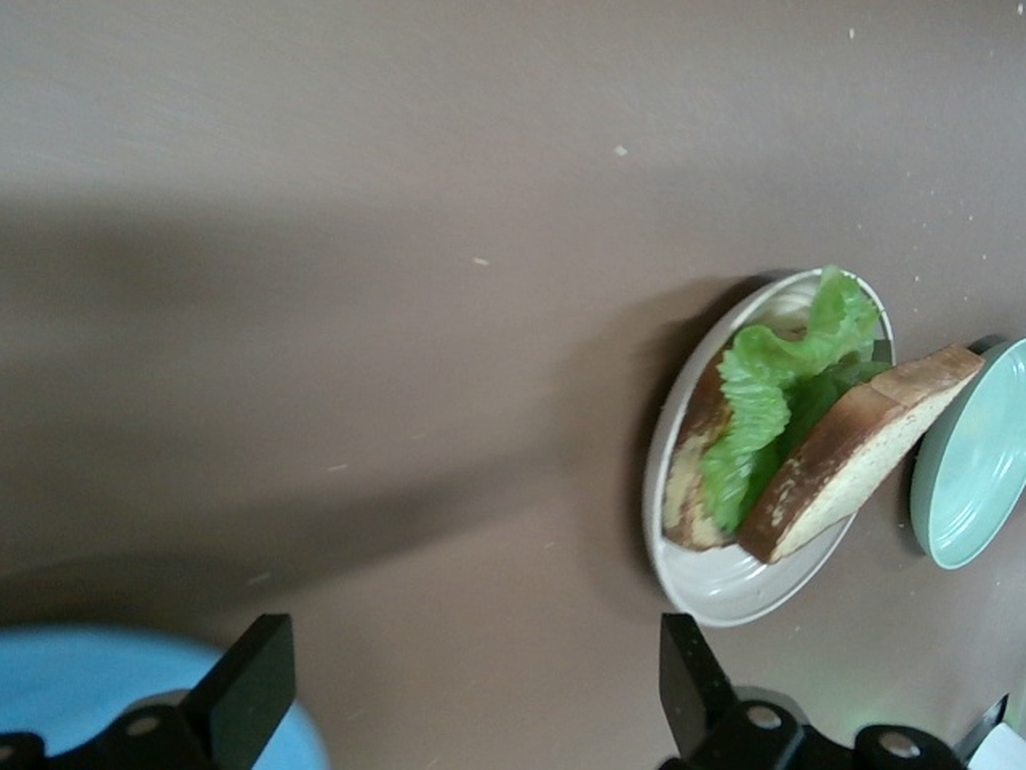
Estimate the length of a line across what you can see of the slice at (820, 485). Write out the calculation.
Real size ≈ 12.5 cm
Edges: (758, 558), (936, 351)
Size in the image = √((936 - 758)² + (558 - 351)²) = 273 px
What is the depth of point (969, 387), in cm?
46.0
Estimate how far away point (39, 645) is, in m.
0.177
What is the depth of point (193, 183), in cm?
17.6
